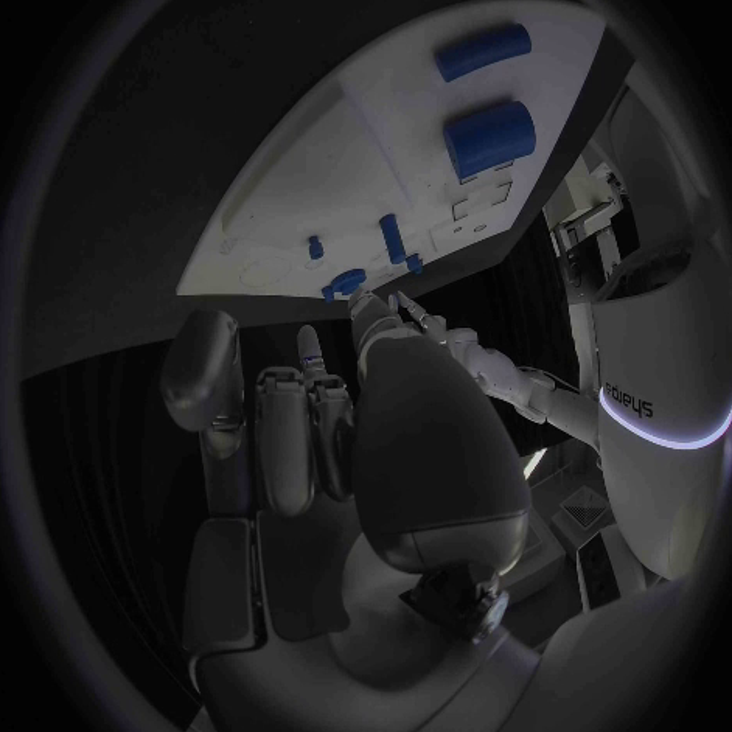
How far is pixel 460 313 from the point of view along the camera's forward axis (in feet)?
4.301

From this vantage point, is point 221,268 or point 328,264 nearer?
point 221,268

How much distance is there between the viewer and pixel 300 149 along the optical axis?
0.277 feet

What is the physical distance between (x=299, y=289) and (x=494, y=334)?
4.811 ft

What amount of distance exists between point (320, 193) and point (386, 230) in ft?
0.250

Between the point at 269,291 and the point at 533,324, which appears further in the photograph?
the point at 533,324

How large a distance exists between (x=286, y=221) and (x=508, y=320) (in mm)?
1572

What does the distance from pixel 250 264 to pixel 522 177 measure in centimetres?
32.0

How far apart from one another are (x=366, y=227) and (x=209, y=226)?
0.140 meters

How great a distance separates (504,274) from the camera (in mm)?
1234

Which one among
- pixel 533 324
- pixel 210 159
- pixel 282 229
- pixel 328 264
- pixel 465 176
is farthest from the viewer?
pixel 533 324

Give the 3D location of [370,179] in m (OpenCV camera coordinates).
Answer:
(0.004, -0.106, 0.125)

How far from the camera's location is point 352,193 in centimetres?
13.4

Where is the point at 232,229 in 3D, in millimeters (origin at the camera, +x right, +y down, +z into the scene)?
(-92, -75, 114)

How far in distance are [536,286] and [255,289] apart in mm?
1617

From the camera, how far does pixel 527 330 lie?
119.9cm

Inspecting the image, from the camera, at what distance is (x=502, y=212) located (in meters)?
0.242

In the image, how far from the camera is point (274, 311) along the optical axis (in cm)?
36.9

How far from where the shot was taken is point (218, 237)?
13.0 centimetres

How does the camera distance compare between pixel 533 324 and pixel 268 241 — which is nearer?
pixel 268 241

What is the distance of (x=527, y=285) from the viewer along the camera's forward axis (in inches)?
45.30

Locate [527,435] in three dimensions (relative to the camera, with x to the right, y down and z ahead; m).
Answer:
(1.201, 0.421, 1.251)

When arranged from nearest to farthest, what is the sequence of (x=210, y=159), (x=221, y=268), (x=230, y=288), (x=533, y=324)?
(x=210, y=159) → (x=221, y=268) → (x=230, y=288) → (x=533, y=324)
